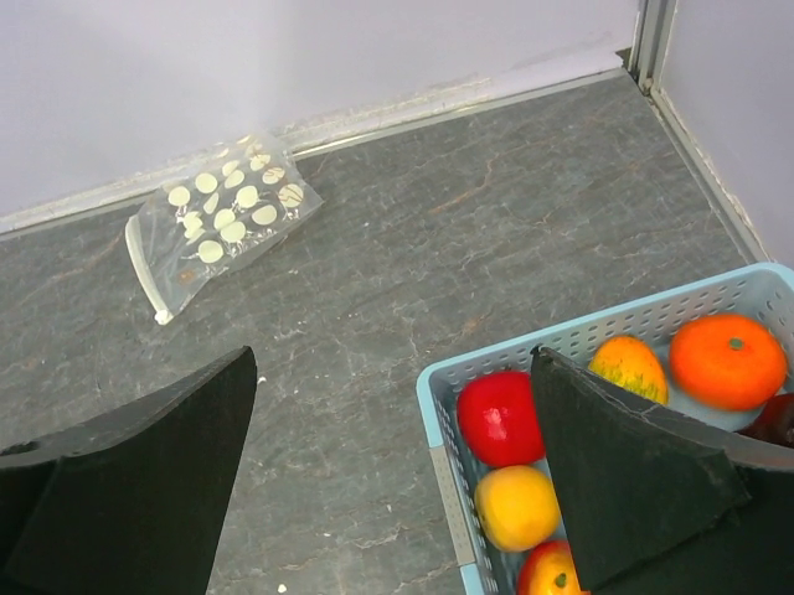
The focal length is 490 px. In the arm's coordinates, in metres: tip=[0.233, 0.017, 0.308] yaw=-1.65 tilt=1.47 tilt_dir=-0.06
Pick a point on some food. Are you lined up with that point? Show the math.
Food: pixel (728, 365)
Spot straight below the gripper: (484, 501)
Offset right in the picture ~ 0.191 m
Offset up in the picture ~ 0.085 m
Picture right, in the arm's axes = (cos(yaw), sin(yaw)) = (cos(-1.65), sin(-1.65)) = (-0.079, -0.997)
Picture up, in the arm's axes = (-sin(yaw), cos(yaw)) = (0.997, -0.079)
Move = offset right * picture right + offset up * picture up = 0.191 * (-0.079, -0.997) + 0.085 * (0.997, -0.079) = (0.070, -0.197) m
New position = tip + move = (0.233, 0.017) + (0.070, -0.197) = (0.303, -0.180) m
Length of the move = sqrt(0.070**2 + (-0.197)**2) = 0.209 m
Lined up (within 0.02 m)? 0.209 >= 0.02, so no
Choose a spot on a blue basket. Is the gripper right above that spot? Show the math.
Blue basket: pixel (757, 290)
Spot straight below the gripper: (484, 501)
Offset right in the picture ~ 0.229 m
Offset up in the picture ~ 0.143 m
Picture right, in the arm's axes = (cos(yaw), sin(yaw)) = (cos(-1.65), sin(-1.65)) = (-0.079, -0.997)
Picture up, in the arm's axes = (-sin(yaw), cos(yaw)) = (0.997, -0.079)
Move = offset right * picture right + offset up * picture up = 0.229 * (-0.079, -0.997) + 0.143 * (0.997, -0.079) = (0.124, -0.240) m
New position = tip + move = (0.233, 0.017) + (0.124, -0.240) = (0.357, -0.223) m
Length of the move = sqrt(0.124**2 + (-0.240)**2) = 0.270 m
Lined up (within 0.02 m)? 0.270 >= 0.02, so no
